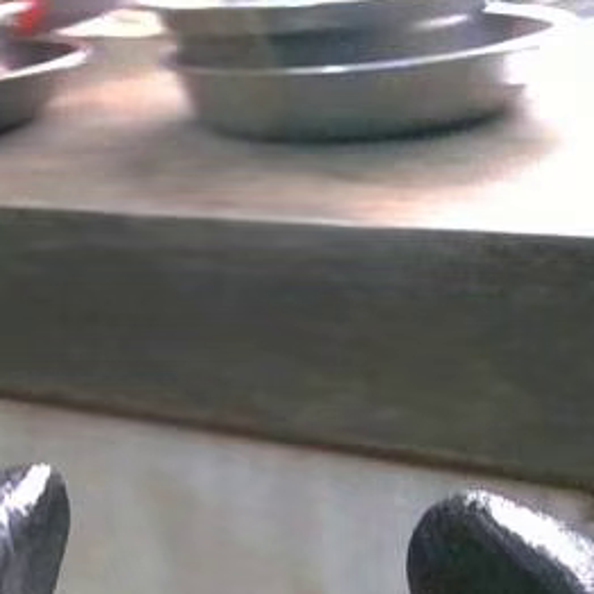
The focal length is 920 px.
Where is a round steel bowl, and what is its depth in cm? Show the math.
Position in the image: (395, 96)
Endpoints: (193, 107), (514, 60)
Size in pixels = sqrt((514 - 193)^2 + (107 - 60)^2) = 324 px
Physical size: about 12.2 cm
Depth = focal length * physical size / size in pixels = 920 * 12.2 / 324 = 34.6 cm
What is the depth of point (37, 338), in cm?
33.7
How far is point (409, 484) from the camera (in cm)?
32.6
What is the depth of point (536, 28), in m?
0.372
